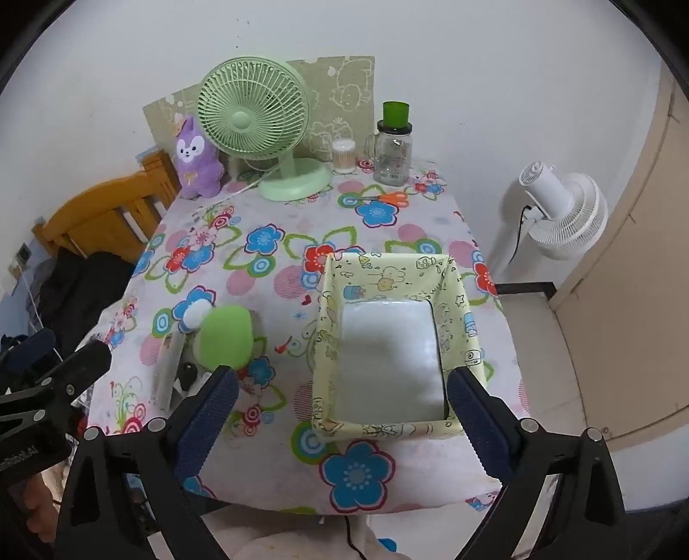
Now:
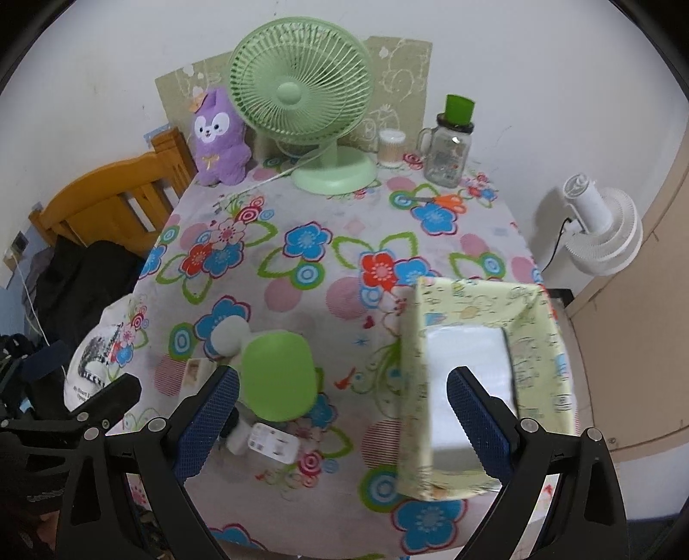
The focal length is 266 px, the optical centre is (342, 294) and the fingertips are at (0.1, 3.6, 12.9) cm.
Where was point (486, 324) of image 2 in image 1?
[409, 296]
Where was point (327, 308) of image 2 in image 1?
[273, 290]
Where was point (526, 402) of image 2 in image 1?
[446, 365]
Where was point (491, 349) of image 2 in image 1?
[418, 320]
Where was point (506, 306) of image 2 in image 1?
[420, 277]
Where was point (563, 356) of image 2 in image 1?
[470, 315]
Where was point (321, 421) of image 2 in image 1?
[262, 380]
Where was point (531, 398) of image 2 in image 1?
[449, 360]
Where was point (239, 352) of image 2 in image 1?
[203, 327]
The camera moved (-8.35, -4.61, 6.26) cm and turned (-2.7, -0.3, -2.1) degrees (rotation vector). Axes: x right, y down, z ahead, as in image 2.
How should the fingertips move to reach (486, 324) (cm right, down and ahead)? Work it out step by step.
Same point in image 1: (409, 296)
Lens distortion: too large to triangulate
Depth ~ 29.0 cm
Right of the camera ~ 17.7 cm
Down from the camera ~ 3.6 cm
From the fingertips = (right, down, depth) - fingertips = (17.7, 3.6, 29.0) - (0.1, 3.6, 12.9) = (17.6, 0.0, 16.1) cm
Between the fingers? no
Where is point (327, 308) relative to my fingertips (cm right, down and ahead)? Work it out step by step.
Same point in image 1: (273, 290)
Lens distortion: small
With the camera's turn undone = (273, 290) rotated by (2.7, 0.3, 2.1) degrees = (275, 275)
Shift in x = 275 - 327 = -52 px
Pixels from centre = 275 - 342 = -67 px
Depth = (focal length * move right - pixels from centre * move ahead) / shift = (266 * (-8.35) - (-67) * 6.26) / (-52) = (-2221.1 - (-419.42)) / (-52) = -1801.68 / (-52) = 34.6 cm
Right of the camera = (x - centre x) * depth / focal length = (327 - 342) * 34.6 / 266 = -2.0 cm
Down from the camera = (y - centre y) * depth / focal length = (308 - 294) * 34.6 / 266 = 1.8 cm
From the fingertips = (right, down, depth) - fingertips = (-2.0, 1.8, 34.6) - (0.1, 3.6, 12.9) = (-2.1, -1.8, 21.7) cm
Between the fingers? no
